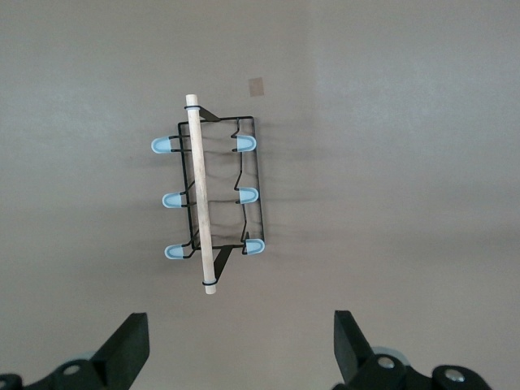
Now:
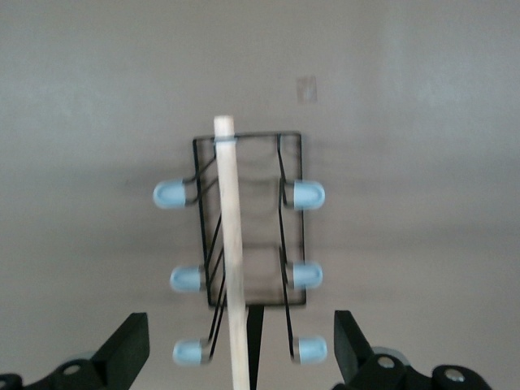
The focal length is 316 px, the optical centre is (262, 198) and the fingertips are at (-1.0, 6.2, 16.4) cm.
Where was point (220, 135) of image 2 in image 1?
[189, 105]
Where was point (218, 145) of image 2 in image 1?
[188, 111]
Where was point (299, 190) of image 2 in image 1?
[240, 140]
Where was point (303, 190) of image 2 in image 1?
[243, 140]
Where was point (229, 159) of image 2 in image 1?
[195, 119]
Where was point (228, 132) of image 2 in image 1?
[194, 103]
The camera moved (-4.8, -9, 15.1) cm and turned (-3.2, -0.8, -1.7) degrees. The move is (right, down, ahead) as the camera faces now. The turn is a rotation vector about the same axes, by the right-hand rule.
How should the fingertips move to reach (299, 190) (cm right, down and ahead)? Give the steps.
Match in image 1: (240, 140)
Lens distortion: small
Corrected for the turn = (240, 140) rotated by (3.2, 0.8, 1.7) degrees = (246, 121)
Parallax in y = 121 − 190 = -69 px
Pixels from centre = 121 − 198 = -77 px
Depth = (focal length × move down − pixels from centre × move ahead) / parallax = (316 × (-9) − (-77) × 15.1) / (-69) = (-2844 − (-1162.7)) / (-69) = -1681.3 / (-69) = 24.4 cm
Right of the camera = (x − centre x) × depth / focal length = (299 − 262) × 24.4 / 316 = 2.9 cm
Down from the camera = (y − centre y) × depth / focal length = (190 − 198) × 24.4 / 316 = -0.6 cm
Offset = (right, down, depth) − fingertips = (2.9, -0.6, 24.4) − (-1.0, 6.2, 16.4) = (3.9, -6.8, 8.0) cm
Would the fingertips close on that exact spot? no
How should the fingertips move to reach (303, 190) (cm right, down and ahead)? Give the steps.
Match in image 1: (243, 140)
Lens distortion: small
Corrected for the turn = (243, 140) rotated by (3.2, 0.8, 1.7) degrees = (249, 121)
Parallax in y = 121 − 190 = -69 px
Pixels from centre = 121 − 198 = -77 px
Depth = (focal length × move down − pixels from centre × move ahead) / parallax = (316 × (-9) − (-77) × 15.1) / (-69) = (-2844 − (-1162.7)) / (-69) = -1681.3 / (-69) = 24.4 cm
Right of the camera = (x − centre x) × depth / focal length = (303 − 262) × 24.4 / 316 = 3.2 cm
Down from the camera = (y − centre y) × depth / focal length = (190 − 198) × 24.4 / 316 = -0.6 cm
Offset = (right, down, depth) − fingertips = (3.2, -0.6, 24.4) − (-1.0, 6.2, 16.4) = (4.2, -6.8, 8.0) cm
Would the fingertips close on that exact spot? no
